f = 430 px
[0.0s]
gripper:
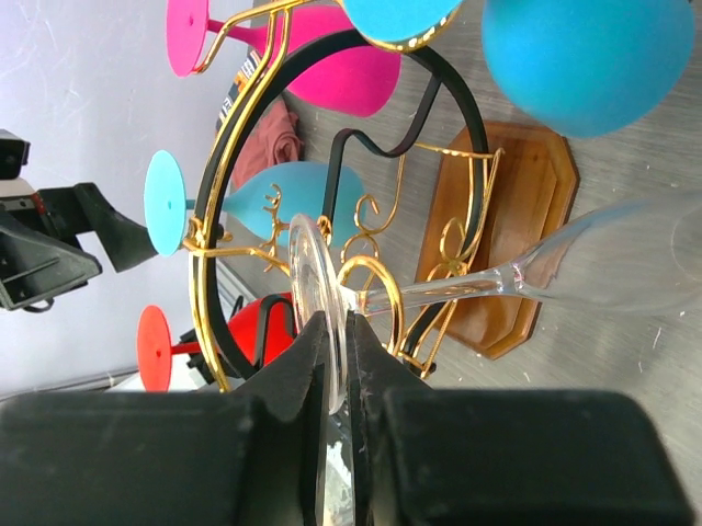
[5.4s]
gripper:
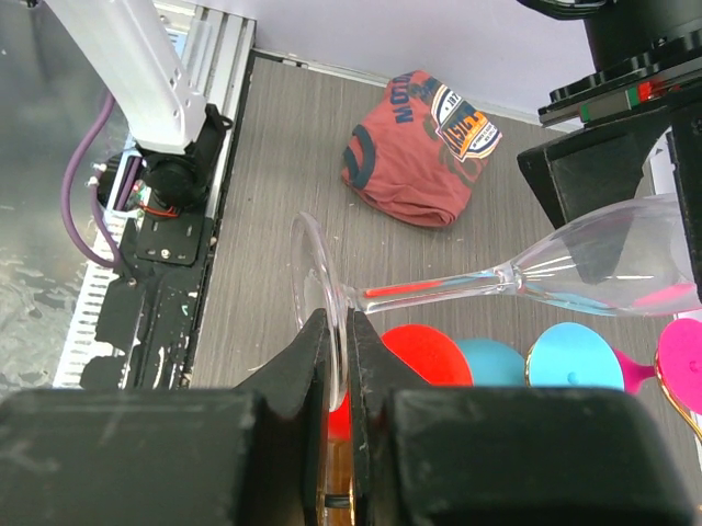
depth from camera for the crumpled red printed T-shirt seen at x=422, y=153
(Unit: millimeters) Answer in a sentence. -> From where the picture was taken, the crumpled red printed T-shirt seen at x=422, y=153 is about 603 mm away.
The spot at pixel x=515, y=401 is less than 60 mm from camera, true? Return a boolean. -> true
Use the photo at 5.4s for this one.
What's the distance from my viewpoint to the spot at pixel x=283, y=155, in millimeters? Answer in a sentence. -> The camera sees the spot at pixel x=283, y=155 at a depth of 606 mm.
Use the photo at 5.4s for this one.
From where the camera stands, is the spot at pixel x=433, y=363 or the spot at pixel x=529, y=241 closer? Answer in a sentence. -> Looking at the spot at pixel x=433, y=363 and the spot at pixel x=529, y=241, the camera sits closer to the spot at pixel x=433, y=363.
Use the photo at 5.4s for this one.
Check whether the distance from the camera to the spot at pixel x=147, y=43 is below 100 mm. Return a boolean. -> false
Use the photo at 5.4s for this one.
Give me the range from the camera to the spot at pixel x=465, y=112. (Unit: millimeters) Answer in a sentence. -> Measured from the camera, the spot at pixel x=465, y=112 is 669 mm away.
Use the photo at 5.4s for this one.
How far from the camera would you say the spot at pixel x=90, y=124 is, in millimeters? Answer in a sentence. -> The photo places the spot at pixel x=90, y=124 at a depth of 556 mm.
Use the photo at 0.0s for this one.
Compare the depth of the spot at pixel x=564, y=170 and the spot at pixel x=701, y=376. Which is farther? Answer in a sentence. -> Of the spot at pixel x=564, y=170 and the spot at pixel x=701, y=376, the one farther from the camera is the spot at pixel x=564, y=170.
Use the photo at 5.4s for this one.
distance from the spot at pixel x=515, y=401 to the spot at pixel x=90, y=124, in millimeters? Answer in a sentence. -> distance from the spot at pixel x=515, y=401 to the spot at pixel x=90, y=124 is roughly 657 mm
